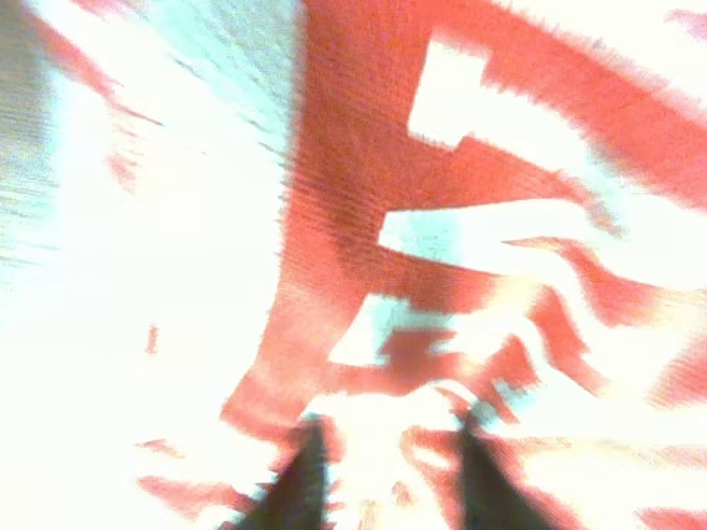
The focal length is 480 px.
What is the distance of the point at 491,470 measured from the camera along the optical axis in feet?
0.22

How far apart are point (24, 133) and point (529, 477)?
157 mm

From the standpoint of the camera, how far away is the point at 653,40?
70mm

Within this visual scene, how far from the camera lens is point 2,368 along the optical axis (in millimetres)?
180

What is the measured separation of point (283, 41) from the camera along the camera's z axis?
0.08 m

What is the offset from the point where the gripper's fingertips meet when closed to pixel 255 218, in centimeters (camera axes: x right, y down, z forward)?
(-2.9, -4.4, 1.3)

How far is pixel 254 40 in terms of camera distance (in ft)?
0.28

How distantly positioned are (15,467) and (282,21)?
202 mm

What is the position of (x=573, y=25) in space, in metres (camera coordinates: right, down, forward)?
(0.035, -0.038, 0.072)

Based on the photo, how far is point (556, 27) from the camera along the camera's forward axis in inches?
2.85

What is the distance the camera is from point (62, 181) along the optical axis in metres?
0.11

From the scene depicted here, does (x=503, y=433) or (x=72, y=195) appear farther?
(x=503, y=433)

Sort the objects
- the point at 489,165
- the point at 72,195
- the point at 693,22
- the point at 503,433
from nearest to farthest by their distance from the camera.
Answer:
1. the point at 693,22
2. the point at 489,165
3. the point at 72,195
4. the point at 503,433

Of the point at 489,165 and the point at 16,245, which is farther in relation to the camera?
the point at 16,245

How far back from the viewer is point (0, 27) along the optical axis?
94 mm

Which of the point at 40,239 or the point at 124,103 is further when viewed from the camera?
the point at 40,239

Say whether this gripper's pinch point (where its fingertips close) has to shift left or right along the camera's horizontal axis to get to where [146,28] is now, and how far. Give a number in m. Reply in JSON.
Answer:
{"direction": "left", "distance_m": 0.044}

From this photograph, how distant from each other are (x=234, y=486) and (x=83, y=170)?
0.357ft

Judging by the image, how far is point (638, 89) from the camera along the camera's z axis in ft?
0.24

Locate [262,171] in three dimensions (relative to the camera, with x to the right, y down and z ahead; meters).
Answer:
(-0.018, -0.019, 0.100)

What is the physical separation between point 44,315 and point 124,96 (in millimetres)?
94

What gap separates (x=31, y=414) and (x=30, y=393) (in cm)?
1.0

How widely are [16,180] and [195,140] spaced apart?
1.92 inches

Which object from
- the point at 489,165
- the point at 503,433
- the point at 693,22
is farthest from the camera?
the point at 503,433

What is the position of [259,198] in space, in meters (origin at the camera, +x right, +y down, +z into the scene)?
(-0.020, -0.014, 0.104)

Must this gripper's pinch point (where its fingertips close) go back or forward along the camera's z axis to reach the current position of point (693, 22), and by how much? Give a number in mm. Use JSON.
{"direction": "back", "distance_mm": 27}

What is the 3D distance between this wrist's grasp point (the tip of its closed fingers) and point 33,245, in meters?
0.10
